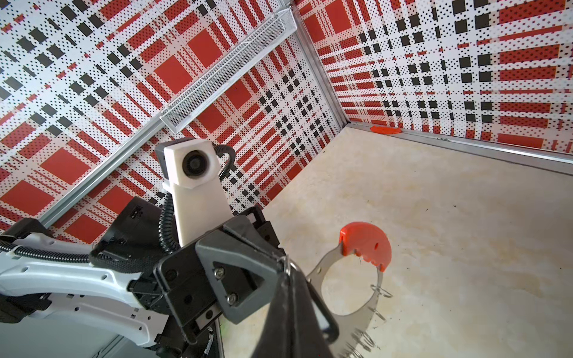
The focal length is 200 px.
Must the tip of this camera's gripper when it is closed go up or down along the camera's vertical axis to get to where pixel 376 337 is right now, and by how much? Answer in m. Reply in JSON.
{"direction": "down", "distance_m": 0.206}

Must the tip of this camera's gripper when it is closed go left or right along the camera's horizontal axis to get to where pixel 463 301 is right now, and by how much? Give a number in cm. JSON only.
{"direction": "right", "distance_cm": 26.9}

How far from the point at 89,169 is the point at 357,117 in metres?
0.891

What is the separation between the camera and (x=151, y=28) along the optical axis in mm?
529

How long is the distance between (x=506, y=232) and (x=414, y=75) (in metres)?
0.373

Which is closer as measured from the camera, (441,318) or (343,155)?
(441,318)

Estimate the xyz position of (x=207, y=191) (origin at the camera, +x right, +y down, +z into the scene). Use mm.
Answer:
(-73, 14, 177)

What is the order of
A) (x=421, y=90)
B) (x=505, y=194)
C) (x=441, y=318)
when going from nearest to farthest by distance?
(x=441, y=318) < (x=505, y=194) < (x=421, y=90)

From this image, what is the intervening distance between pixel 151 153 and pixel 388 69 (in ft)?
2.379

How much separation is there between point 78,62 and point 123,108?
0.121 m

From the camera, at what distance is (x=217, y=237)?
156mm

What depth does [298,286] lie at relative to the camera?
0.267 ft

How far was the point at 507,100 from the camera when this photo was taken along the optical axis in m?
0.398

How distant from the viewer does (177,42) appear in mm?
560

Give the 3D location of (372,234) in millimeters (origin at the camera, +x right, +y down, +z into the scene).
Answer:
(61, 41, 148)

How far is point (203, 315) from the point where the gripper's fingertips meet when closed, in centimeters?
11.0

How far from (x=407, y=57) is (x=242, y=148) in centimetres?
54.7

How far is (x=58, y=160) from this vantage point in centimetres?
52.8

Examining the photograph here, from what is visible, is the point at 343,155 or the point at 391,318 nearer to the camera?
the point at 391,318

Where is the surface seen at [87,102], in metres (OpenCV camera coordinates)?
(-0.525, -0.176, 0.519)

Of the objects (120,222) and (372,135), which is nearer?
(120,222)

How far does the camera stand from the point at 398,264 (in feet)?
1.278

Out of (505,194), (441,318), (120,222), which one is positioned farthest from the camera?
(505,194)

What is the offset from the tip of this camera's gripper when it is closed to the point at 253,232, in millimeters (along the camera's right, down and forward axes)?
(-27, -9, 62)

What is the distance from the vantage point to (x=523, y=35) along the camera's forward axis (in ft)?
1.046

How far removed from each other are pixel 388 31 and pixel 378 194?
36.9cm

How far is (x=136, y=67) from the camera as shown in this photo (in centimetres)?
53.9
